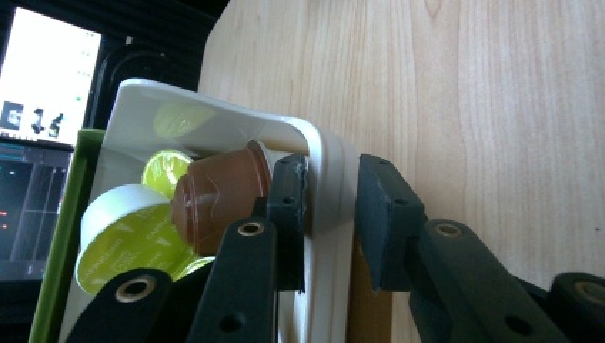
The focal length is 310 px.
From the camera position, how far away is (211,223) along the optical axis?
0.105 metres

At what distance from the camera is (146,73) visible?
892mm

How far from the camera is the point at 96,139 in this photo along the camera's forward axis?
0.174m

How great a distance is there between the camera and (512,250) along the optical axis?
0.100 m

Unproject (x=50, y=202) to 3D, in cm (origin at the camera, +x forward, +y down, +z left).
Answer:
(132.6, 13.1, 108.8)

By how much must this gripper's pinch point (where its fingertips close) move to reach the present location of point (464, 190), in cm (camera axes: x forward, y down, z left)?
(0.4, 0.0, -5.2)

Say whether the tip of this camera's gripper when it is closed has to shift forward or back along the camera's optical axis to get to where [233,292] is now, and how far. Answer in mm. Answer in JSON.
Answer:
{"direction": "back", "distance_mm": 59}

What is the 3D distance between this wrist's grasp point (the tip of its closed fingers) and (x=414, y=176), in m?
0.047

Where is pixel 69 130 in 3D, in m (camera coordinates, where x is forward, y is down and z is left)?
(1.343, -0.179, 1.021)

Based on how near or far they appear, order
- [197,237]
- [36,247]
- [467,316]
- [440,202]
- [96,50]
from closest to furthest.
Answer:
[467,316]
[197,237]
[440,202]
[36,247]
[96,50]

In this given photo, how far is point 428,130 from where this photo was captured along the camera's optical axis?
13.5cm

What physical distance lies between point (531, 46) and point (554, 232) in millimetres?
63

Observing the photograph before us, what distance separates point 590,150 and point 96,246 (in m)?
0.163

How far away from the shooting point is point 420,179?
0.135 metres

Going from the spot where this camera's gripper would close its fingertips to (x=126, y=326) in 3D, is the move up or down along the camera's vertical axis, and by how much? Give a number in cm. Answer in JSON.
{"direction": "down", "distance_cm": 1.8}

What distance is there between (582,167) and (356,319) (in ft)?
0.363

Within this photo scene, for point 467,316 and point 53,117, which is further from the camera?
point 53,117

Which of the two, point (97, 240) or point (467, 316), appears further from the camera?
point (97, 240)

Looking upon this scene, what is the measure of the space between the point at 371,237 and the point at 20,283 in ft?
5.602

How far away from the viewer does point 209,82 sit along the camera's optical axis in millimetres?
503

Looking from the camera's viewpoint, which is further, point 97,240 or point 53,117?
point 53,117

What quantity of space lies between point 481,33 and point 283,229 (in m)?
0.112

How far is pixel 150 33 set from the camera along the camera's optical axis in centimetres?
150.9

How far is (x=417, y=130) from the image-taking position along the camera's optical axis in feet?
0.461

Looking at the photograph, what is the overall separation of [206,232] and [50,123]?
159.8cm

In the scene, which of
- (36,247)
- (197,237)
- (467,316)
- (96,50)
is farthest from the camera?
(96,50)

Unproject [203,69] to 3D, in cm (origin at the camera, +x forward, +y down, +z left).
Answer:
(55.6, -18.4, 17.9)
